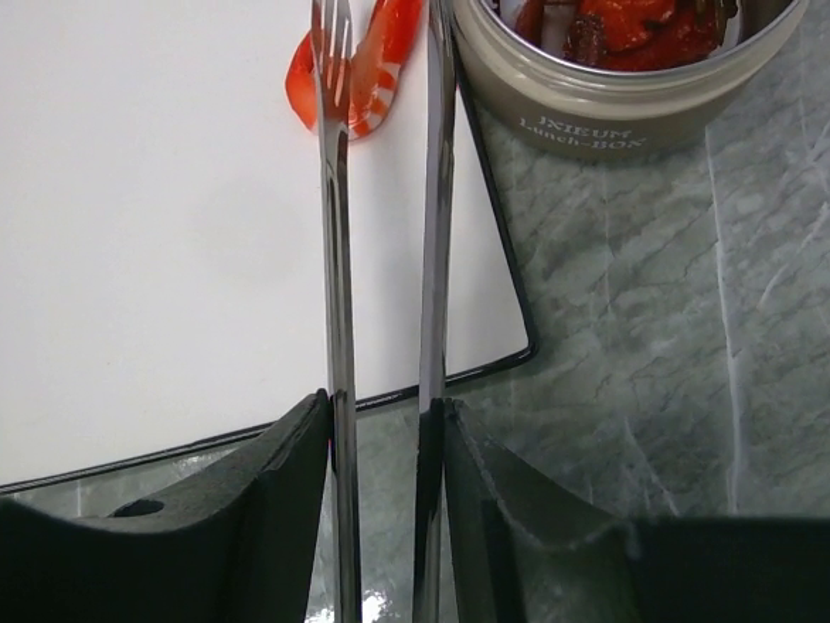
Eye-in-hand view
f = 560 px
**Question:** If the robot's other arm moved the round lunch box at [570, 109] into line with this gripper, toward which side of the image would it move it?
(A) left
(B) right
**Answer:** (A)

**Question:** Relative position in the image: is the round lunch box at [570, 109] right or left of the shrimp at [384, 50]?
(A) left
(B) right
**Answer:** (B)

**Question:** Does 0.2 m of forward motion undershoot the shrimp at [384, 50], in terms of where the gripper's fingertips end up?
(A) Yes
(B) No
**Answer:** (B)

